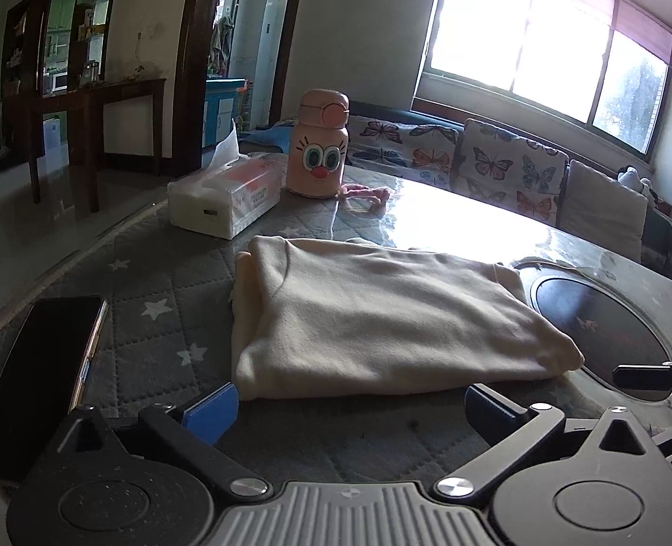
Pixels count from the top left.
Q: distance from camera to point (285, 384) (meters)? Leave out the unit.
A: 0.194
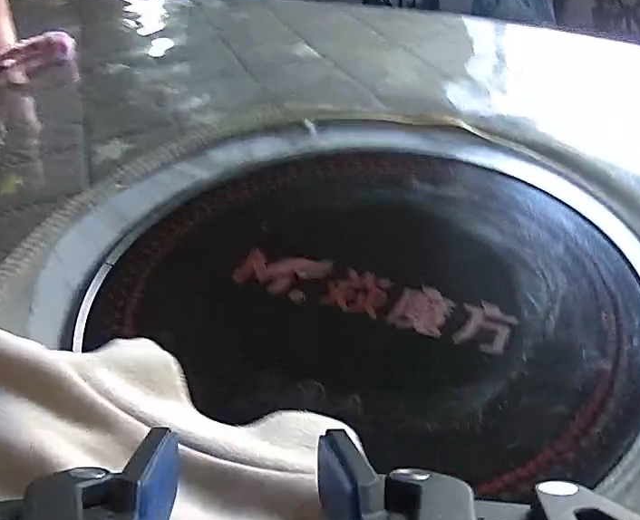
Q: distance from camera to point (154, 410) (meters)? Leave out the unit.
A: 0.177
